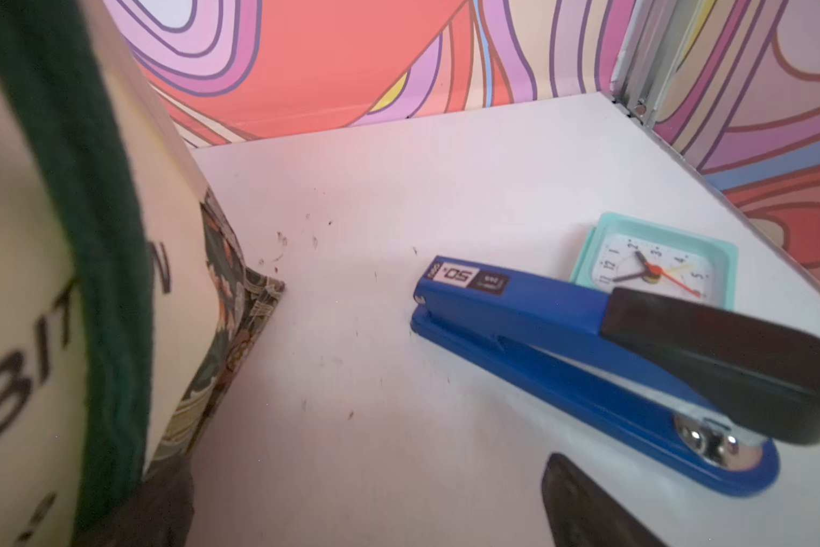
gripper-frame up/down to the small mint clock seen at (653,259) = up by 0.3 cm
forward reach from the jaw tips to the small mint clock seen at (653,259) = 11.9 cm
L/R offset from the fingertips to the blue-and-black stapler seen at (598,348) = right by 8.7 cm
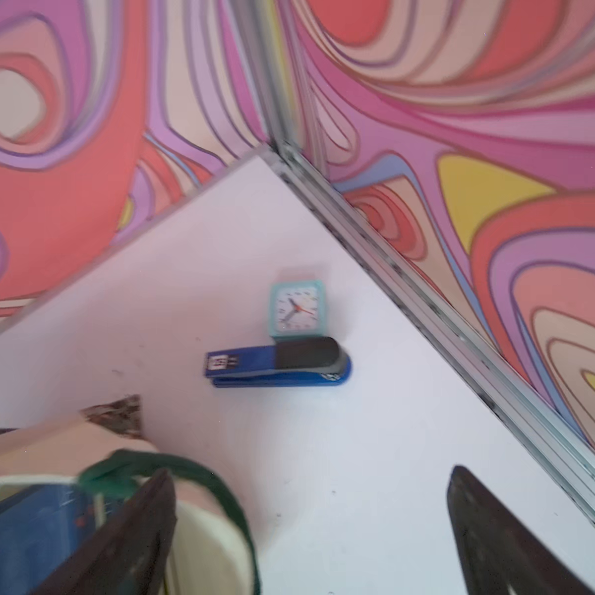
forward reach from the jaw tips to the blue-and-black stapler seen at (277,366) = 19.6 cm
L/R offset from the fingertips to the blue-and-black stapler seen at (277,366) = left by 4.0 cm
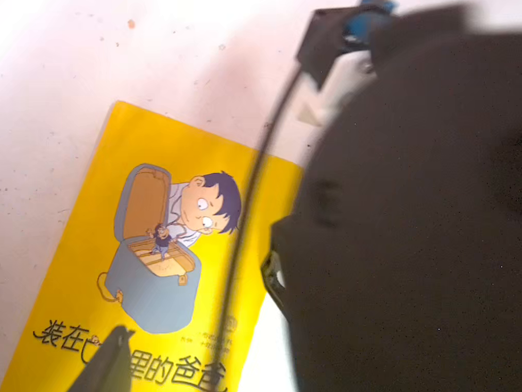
forward reach from the jaw tips to the yellow cartoon book seen at (155,267) = 11.9 cm
L/R offset from the fingertips to the yellow cartoon book seen at (155,267) = left by 3.9 cm
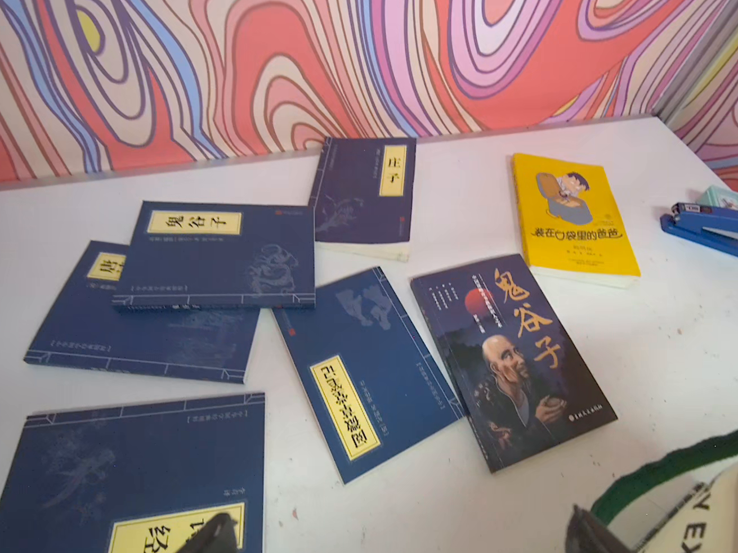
forward reach from the jaw tips to the navy books seen at (358,365) = 25.7 cm
L/R offset from the fingertips to the navy books seen at (358,365) = left by 3.9 cm
